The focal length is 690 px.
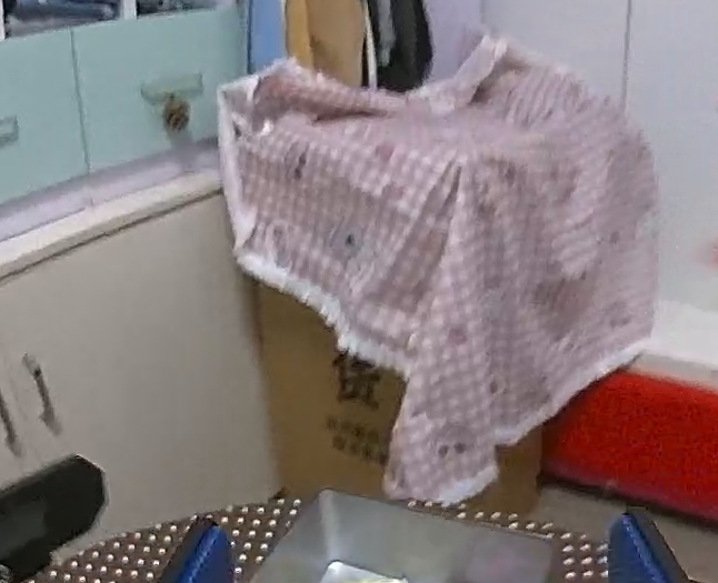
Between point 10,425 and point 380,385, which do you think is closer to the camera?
point 10,425

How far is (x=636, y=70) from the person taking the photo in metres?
1.405

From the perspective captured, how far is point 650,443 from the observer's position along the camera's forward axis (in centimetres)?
130.3

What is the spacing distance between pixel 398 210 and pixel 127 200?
1.518 ft

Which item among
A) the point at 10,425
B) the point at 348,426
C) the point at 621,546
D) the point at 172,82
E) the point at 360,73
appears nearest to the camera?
the point at 621,546

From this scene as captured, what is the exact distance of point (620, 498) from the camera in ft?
4.766

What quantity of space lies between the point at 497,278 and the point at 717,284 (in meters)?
0.784

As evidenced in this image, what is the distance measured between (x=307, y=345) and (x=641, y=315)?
2.252 ft

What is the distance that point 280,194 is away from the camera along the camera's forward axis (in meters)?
1.110

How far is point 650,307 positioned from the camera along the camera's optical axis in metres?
1.354

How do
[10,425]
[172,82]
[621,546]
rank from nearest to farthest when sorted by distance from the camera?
[621,546] → [10,425] → [172,82]

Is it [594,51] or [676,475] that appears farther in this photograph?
[594,51]

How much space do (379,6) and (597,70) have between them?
0.510 metres

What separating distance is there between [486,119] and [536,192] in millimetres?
305

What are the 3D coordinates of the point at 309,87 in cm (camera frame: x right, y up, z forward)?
(-9.0, 35.9, 117.2)

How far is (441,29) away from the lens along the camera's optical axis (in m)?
1.556

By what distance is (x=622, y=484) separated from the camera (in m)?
1.376

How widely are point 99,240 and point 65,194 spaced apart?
0.406 feet

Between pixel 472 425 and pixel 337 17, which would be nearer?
pixel 472 425

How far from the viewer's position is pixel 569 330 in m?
1.230

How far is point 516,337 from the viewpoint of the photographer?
3.476 ft

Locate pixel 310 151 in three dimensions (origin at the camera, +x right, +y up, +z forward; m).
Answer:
(-0.076, 0.218, 1.055)

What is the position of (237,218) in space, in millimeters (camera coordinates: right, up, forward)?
(-203, 124, 1135)
